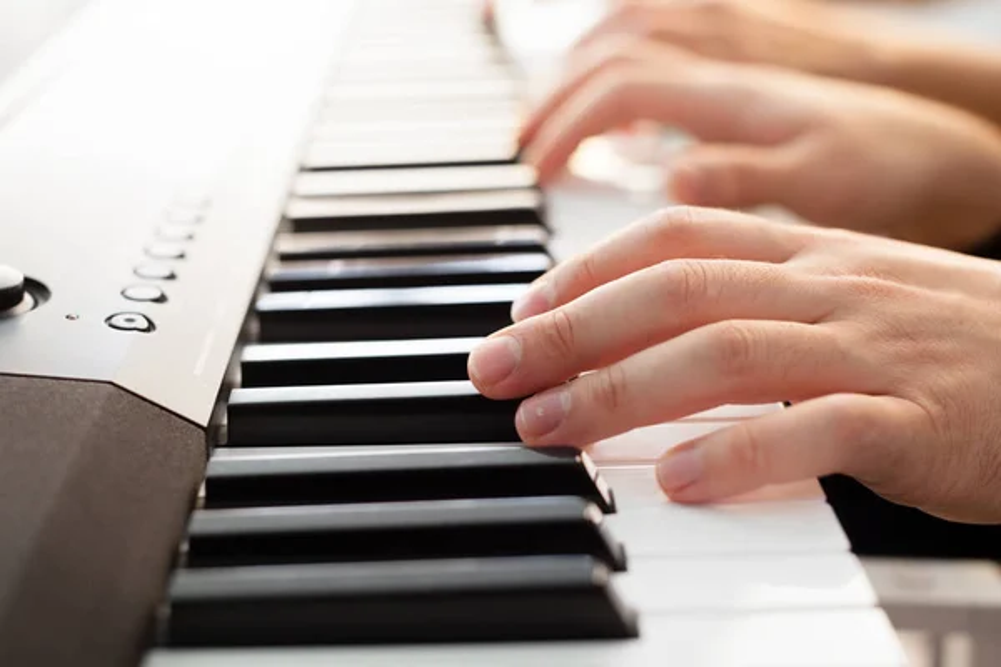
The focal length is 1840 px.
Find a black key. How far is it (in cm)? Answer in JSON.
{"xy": [399, 602], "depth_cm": 35.2}
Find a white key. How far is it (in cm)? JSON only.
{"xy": [744, 584], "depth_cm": 36.8}
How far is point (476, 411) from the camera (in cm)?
41.7
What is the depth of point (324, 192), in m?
0.55
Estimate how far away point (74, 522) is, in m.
0.36
